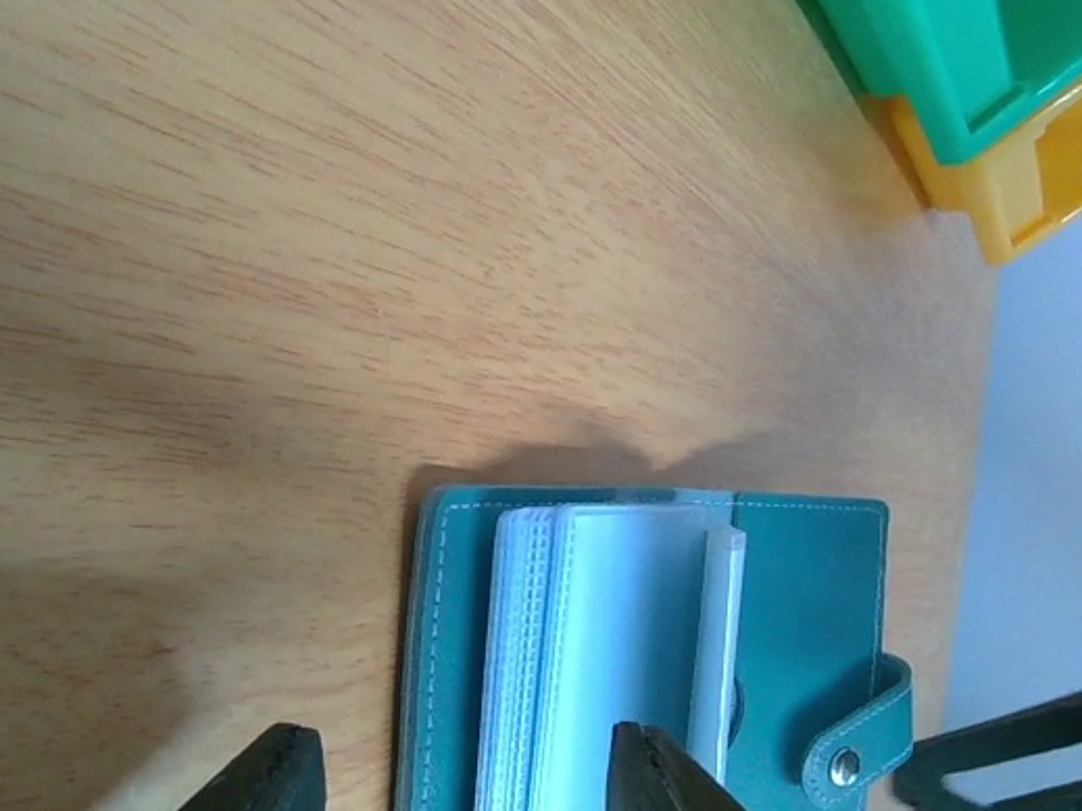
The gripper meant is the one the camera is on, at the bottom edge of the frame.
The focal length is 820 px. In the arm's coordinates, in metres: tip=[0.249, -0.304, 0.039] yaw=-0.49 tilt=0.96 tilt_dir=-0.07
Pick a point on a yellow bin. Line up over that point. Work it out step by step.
Yellow bin: at (1072, 155)
Spot straight below the gripper: (294, 708)
Gap right in the image ~ 0.371 m
Gap up in the image ~ 0.147 m
Image right, in the arm's axes = (cos(yaw), sin(yaw)) = (cos(-0.49), sin(-0.49)) = (0.882, -0.471)
Image up, in the arm's axes = (-sin(yaw), cos(yaw)) = (0.471, 0.882)
Move = gap right * image right + gap up * image up = 0.371 * (0.882, -0.471) + 0.147 * (0.471, 0.882) = (0.396, -0.045) m
New position = tip + move = (0.249, -0.304) + (0.396, -0.045) = (0.645, -0.349) m
Length of the move = sqrt(0.396**2 + (-0.045)**2) = 0.399 m
Lined up before moving (within 0.02 m)? 0.399 >= 0.02, so no
